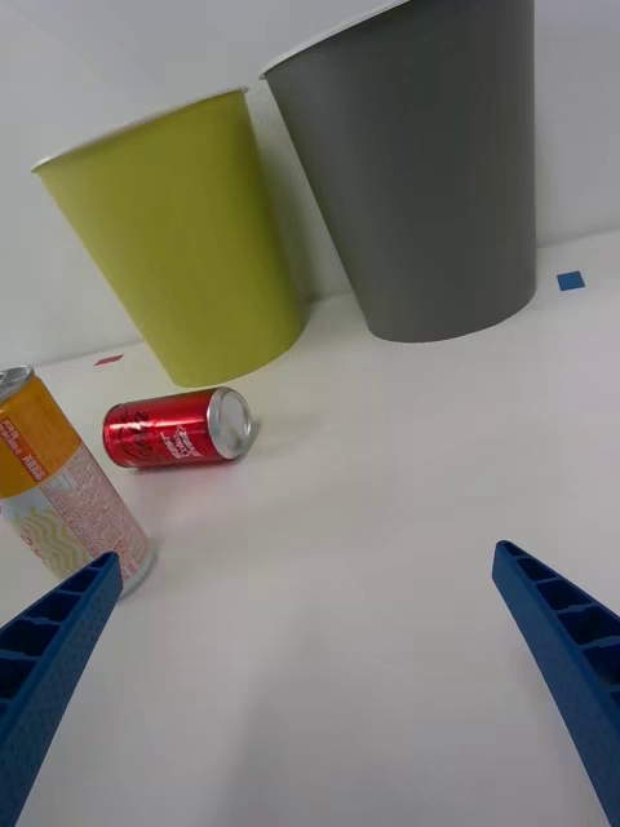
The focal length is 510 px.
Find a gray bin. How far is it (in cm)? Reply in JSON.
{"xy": [420, 150], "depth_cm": 34.0}
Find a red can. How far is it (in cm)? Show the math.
Position in the image: (216, 423)
Endpoints: (104, 432), (251, 423)
Apparent size = √((251 − 104)² + (432 − 423)²) = 147 px
Actual size ≈ 10.9 cm
Depth = focal length × actual size ÷ apparent size = 510 × 10.9 ÷ 147 = 37.8 cm
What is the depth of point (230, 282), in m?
0.453
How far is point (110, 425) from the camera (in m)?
0.374
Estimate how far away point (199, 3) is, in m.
0.464
